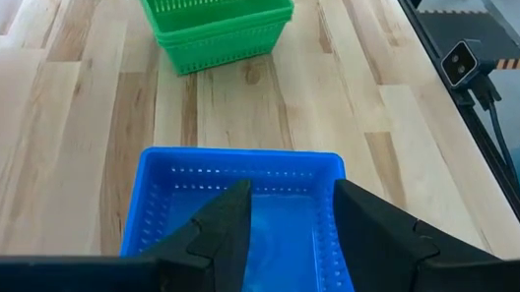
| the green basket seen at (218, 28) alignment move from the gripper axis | 6.4 centimeters left and 5.1 centimeters up |
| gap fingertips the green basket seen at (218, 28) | 26.7 centimeters |
